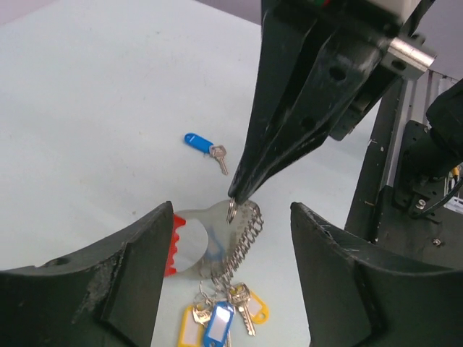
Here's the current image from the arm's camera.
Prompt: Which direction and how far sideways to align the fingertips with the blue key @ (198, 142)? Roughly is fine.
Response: 0.05 m to the left

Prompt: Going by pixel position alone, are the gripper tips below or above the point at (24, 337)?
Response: above

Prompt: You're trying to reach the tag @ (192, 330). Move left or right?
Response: left

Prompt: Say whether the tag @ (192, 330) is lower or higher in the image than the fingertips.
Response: lower

